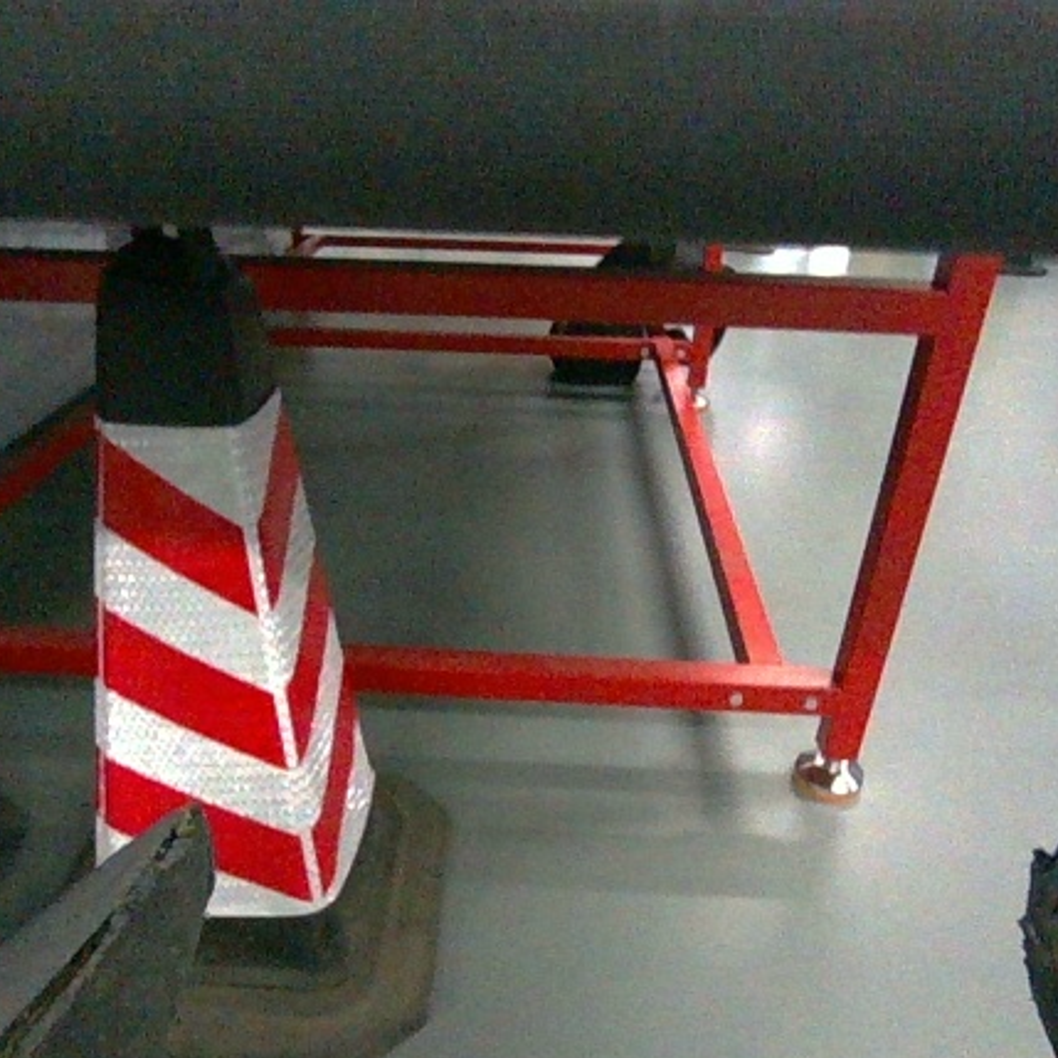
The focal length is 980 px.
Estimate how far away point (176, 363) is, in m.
0.649
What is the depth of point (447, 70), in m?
0.245
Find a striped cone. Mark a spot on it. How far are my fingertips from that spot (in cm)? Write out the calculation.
Where the fingertips would meet: at (581, 833), depth ≈ 10.1 cm
Striped cone: at (225, 704), depth ≈ 75.0 cm
Forward = object depth − fingertip depth = 75.0 − 10.1 = 64.9 cm
Right of the fingertips ≈ -21.5 cm
Down from the fingertips ≈ 4.8 cm
Distance = √(forward² + right² + down²) = √(64.9² + (-21.5)² + 4.8²) = 68.5 cm
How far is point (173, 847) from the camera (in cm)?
8.9
